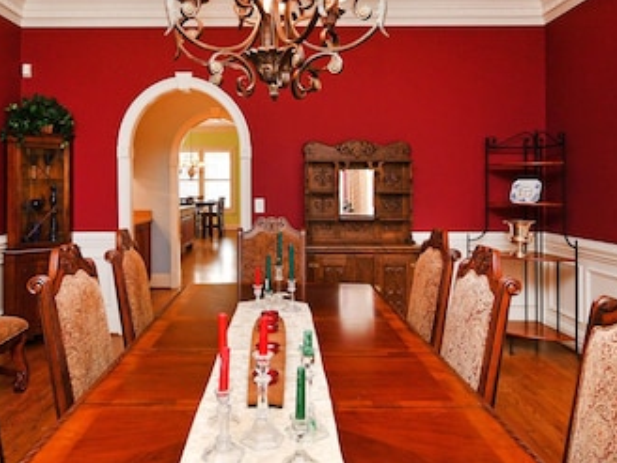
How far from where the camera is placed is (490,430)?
1455 mm

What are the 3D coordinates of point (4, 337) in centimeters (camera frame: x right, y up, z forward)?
(-180, -62, 342)

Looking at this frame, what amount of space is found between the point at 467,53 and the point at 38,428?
4.24m

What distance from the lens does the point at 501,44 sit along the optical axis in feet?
16.1

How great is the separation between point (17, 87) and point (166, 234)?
305cm

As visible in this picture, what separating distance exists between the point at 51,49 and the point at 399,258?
347cm

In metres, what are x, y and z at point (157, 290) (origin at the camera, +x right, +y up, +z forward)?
(-1.88, -0.71, 7.15)

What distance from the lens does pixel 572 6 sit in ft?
14.5

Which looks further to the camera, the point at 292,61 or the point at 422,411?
the point at 292,61

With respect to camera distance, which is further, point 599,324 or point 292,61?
point 292,61

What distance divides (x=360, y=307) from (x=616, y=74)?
8.57 ft

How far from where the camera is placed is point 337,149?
15.8 feet

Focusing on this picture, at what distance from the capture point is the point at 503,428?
1.46 metres

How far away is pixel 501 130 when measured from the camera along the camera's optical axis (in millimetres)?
4985

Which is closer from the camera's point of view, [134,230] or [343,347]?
[343,347]

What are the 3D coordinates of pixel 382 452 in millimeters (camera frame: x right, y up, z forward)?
(164, -486, 1336)

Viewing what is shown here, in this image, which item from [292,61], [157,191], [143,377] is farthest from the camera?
[157,191]

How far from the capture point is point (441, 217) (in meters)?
5.06

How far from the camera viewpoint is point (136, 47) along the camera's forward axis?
4.79m

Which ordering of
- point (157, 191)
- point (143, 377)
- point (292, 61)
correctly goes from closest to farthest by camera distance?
point (143, 377)
point (292, 61)
point (157, 191)

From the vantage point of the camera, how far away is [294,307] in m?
2.71

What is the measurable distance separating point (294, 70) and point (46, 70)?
3518mm

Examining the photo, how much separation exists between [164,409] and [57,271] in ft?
2.28
